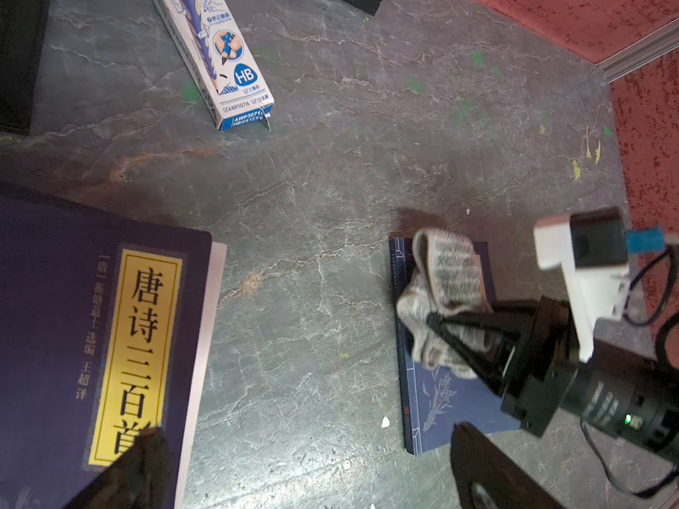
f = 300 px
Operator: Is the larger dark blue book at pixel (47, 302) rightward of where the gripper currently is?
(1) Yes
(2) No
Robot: 2
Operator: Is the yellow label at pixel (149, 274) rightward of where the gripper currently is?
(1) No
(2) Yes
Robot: 1
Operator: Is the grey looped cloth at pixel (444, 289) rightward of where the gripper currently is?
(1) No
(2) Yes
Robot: 2
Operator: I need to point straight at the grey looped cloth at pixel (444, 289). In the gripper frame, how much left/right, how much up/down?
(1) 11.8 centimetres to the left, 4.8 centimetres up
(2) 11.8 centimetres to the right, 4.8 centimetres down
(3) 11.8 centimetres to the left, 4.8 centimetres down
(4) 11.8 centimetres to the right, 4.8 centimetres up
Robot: 2
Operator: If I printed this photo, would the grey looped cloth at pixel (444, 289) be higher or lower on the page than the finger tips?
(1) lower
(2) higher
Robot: 2
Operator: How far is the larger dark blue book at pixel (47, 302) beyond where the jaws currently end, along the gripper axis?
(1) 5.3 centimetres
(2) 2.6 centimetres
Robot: 1
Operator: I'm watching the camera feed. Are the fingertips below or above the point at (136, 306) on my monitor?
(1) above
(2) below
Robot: 2
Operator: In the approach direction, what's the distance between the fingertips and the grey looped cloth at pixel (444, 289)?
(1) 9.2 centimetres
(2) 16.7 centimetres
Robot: 2
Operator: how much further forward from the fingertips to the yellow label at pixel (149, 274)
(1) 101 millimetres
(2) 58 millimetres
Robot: 2
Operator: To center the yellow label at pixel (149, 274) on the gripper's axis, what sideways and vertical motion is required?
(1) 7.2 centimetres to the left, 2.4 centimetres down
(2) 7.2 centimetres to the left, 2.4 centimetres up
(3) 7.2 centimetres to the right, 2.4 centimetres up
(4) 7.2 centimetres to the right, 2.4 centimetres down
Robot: 2
